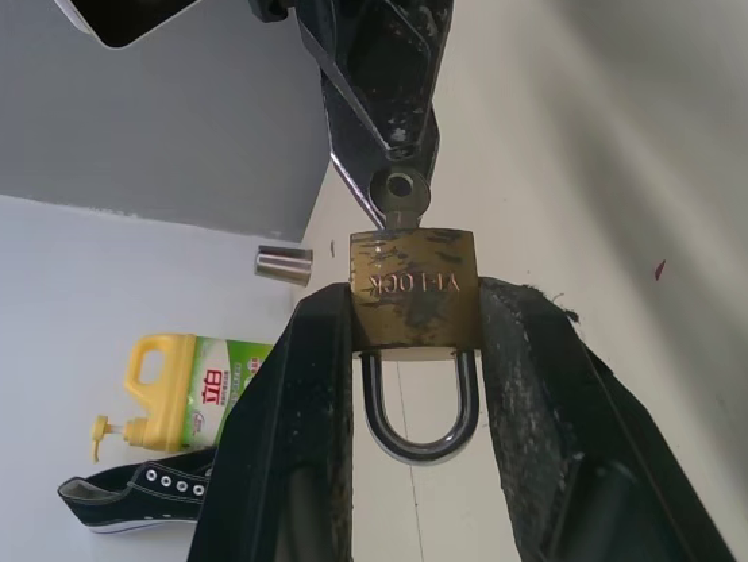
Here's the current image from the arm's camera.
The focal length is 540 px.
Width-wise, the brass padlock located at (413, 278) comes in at 0.022 m.
